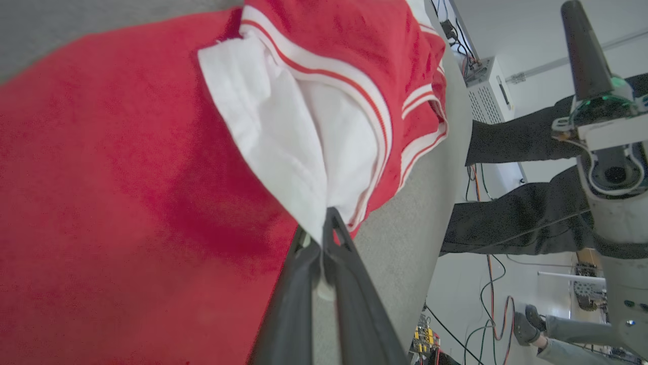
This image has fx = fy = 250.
Range to point [75, 295]?
A. 5.6 inches
B. 8.2 inches
C. 2.6 inches
D. 3.8 inches

D.

Find the real distance, not the image one, between point [53, 210] and point [154, 22].
A. 4.3 inches
B. 8.3 inches
C. 2.2 inches
D. 16.1 inches

A.

What's the range from the camera to point [154, 22]?
A. 5.4 inches
B. 7.9 inches
C. 11.7 inches
D. 17.3 inches

A.

Distance of point [78, 277] from the lens?
A. 3.9 inches
B. 2.2 inches
C. 6.8 inches

A.

Between point [78, 277] and point [61, 106], what's the distance?
A. 2.9 inches
B. 5.9 inches

A.

Range to point [53, 210]?
A. 3.8 inches
B. 25.8 inches
C. 7.2 inches
D. 13.6 inches

A.

What distance separates point [73, 97] from the camera?
A. 2.1 inches
B. 4.1 inches

B.

